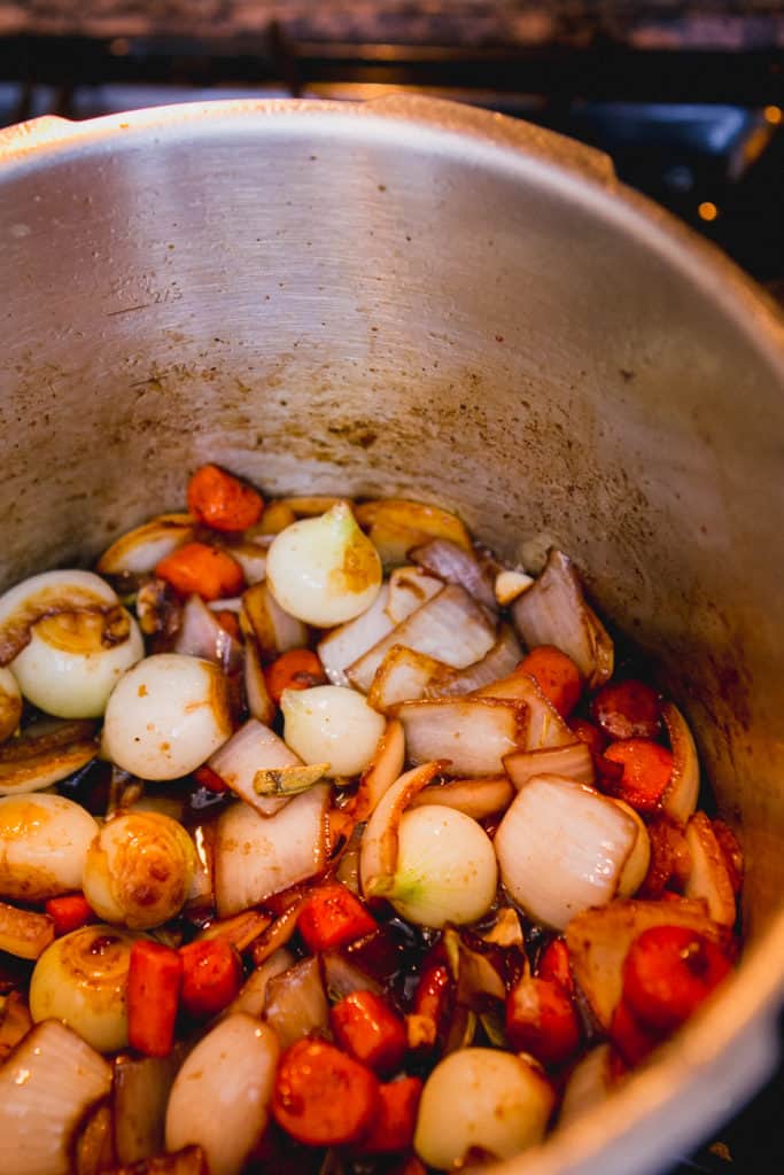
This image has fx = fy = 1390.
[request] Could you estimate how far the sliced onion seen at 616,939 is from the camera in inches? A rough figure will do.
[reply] 11 inches
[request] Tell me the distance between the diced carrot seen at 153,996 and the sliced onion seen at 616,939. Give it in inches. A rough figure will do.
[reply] 4 inches
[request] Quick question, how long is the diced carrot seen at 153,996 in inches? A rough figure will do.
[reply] 1 inch
